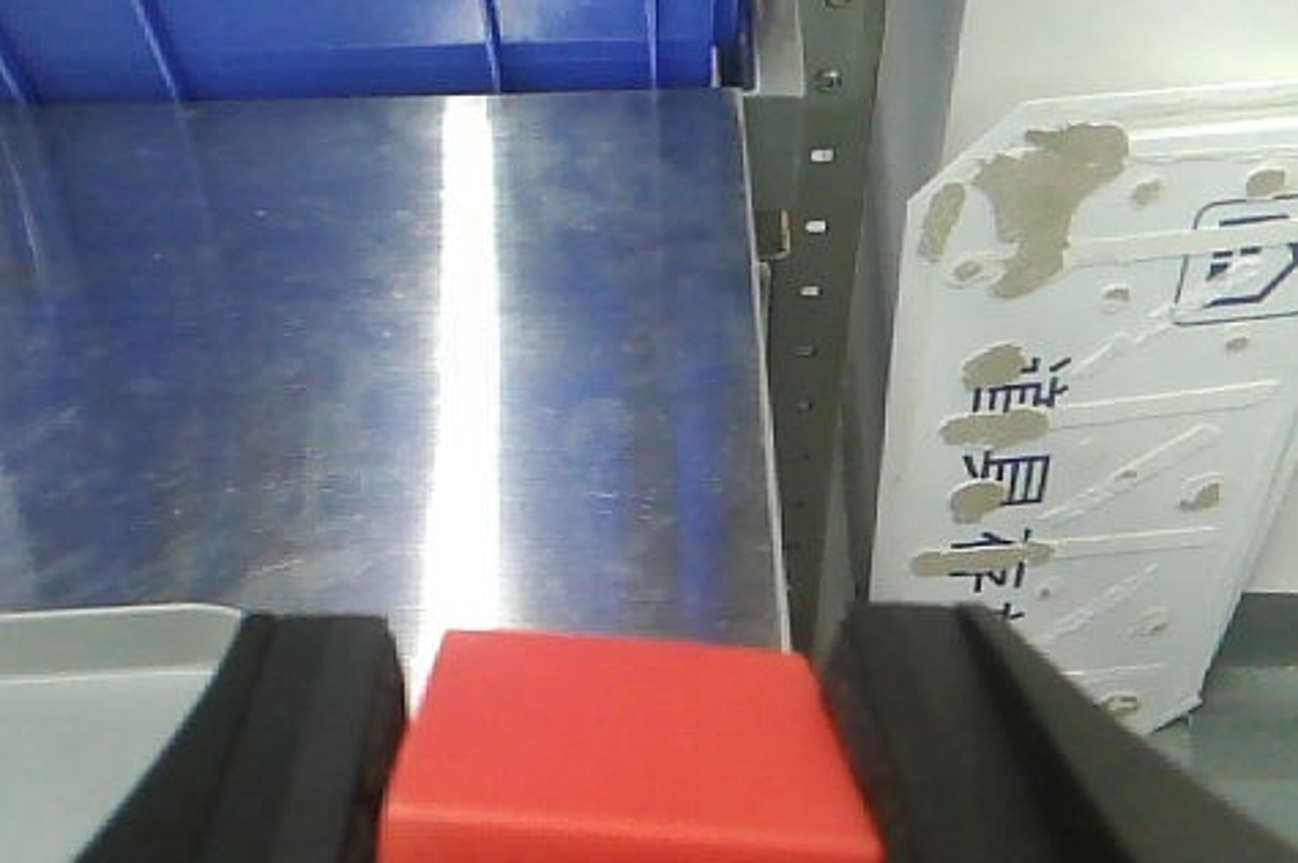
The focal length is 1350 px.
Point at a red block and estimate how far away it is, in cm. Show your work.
Pixel: (629, 847)
Endpoints: (381, 834), (875, 834)
Apparent span = 875 - 381 = 494 px
Real span ≈ 3.2 cm
Depth = focal length × real span / apparent span = 1350 × 3.2 / 494 = 8.7 cm
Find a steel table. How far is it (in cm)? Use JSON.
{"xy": [282, 353], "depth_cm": 45.6}
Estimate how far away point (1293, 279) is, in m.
0.899
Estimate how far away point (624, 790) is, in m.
0.091
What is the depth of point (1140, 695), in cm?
118.8
